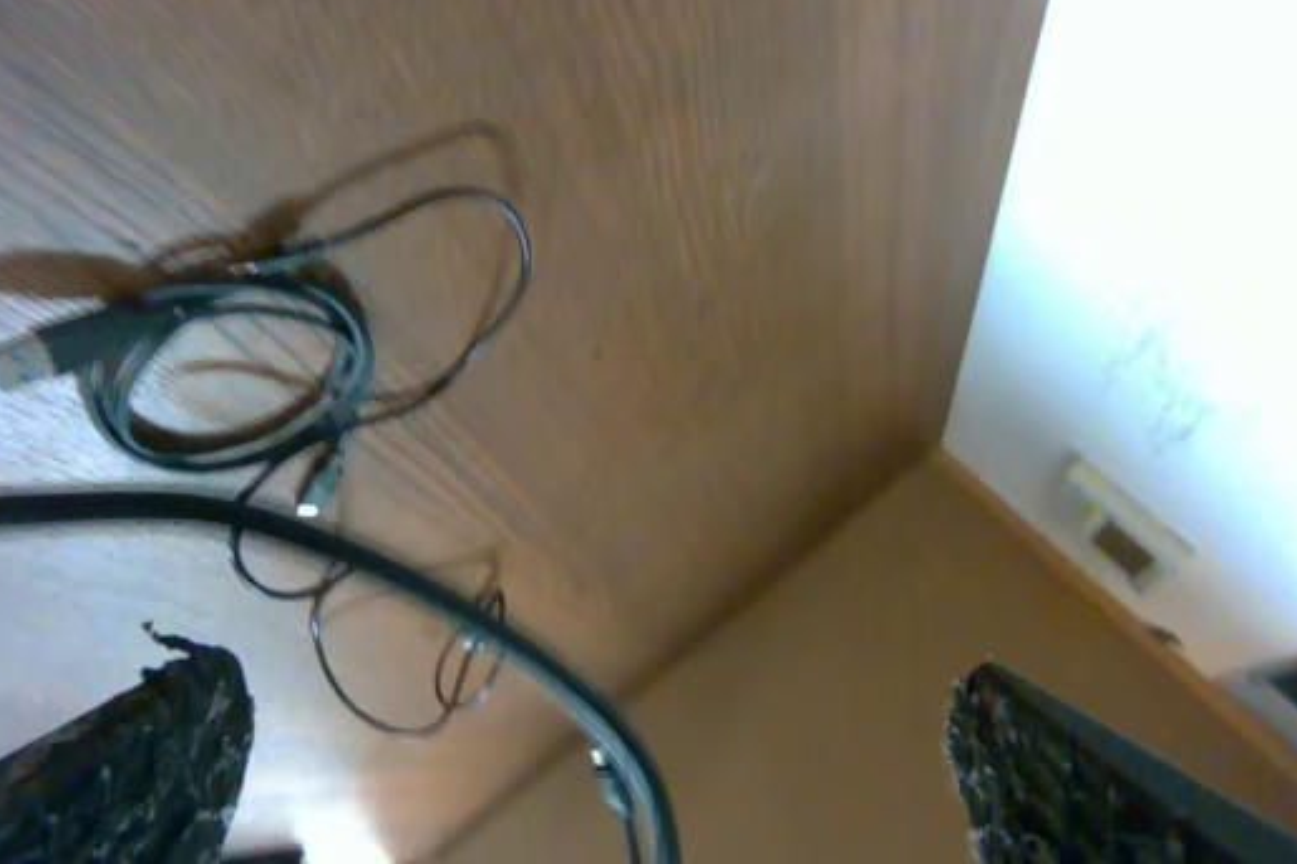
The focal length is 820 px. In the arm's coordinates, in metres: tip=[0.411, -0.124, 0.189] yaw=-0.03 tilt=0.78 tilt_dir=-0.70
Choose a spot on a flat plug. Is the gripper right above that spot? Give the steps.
Flat plug: pixel (51, 353)
Where the gripper would land: (105, 23)
Offset right in the image ≈ -0.052 m
Offset up in the image ≈ -0.071 m
Image right, in the arm's axes = (cos(yaw), sin(yaw)) = (cos(-0.03), sin(-0.03)) = (1.000, -0.030)
Image up, in the arm's axes = (-sin(yaw), cos(yaw)) = (0.030, 1.000)
Move = offset right × image right + offset up × image up = -0.052 × (1.000, -0.030) + (-0.071) × (0.030, 1.000) = (-0.054, -0.069) m
Goal = tip + move = (0.411, -0.124) + (-0.054, -0.069) = (0.357, -0.193) m
Length of the move = √((-0.054)² + (-0.069)²) = 0.088 m
Lined up (within 0.02 m)? 0.088 ≥ 0.02, so no
